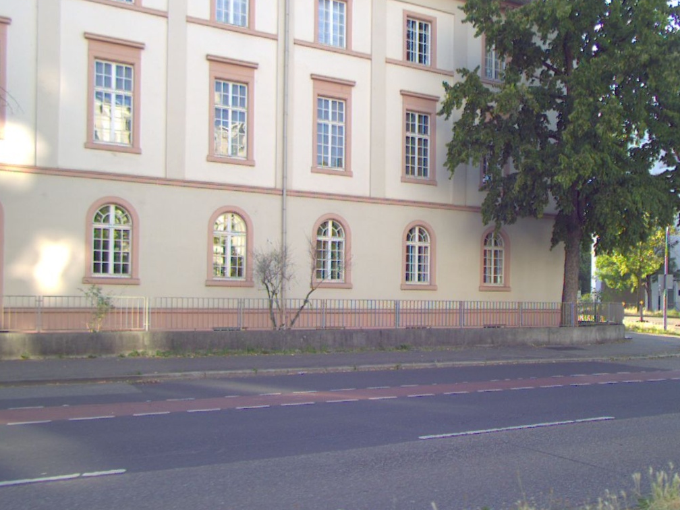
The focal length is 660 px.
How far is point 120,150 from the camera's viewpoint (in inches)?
797

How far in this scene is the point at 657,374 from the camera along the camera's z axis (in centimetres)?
1332

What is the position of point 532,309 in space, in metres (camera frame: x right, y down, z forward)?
(7.89, 2.18, 26.76)

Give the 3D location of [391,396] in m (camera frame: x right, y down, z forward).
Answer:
(0.78, 2.05, 9.88)

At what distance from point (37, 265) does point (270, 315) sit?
21.6 ft

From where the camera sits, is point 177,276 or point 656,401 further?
point 177,276

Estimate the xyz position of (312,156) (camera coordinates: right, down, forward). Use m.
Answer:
(-0.91, -3.25, 23.06)

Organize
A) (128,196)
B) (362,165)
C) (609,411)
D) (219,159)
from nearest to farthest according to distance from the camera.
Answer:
(609,411)
(128,196)
(219,159)
(362,165)

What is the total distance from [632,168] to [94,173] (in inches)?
655

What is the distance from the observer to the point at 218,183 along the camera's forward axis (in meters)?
21.3

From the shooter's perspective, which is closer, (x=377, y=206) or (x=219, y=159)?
(x=219, y=159)

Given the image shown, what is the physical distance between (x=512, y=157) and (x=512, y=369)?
10.4m

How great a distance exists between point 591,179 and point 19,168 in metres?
17.0

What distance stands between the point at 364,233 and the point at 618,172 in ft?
28.2

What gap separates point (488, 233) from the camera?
26.2 m

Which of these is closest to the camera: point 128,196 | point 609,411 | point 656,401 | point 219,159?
point 609,411

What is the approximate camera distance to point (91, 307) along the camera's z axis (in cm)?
1957

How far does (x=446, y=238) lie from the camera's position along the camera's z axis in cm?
2511

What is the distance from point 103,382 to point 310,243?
1135cm

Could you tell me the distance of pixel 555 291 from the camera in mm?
27476

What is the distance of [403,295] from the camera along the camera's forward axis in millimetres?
24172

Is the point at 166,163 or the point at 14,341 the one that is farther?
the point at 166,163

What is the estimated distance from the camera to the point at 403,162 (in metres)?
24.9
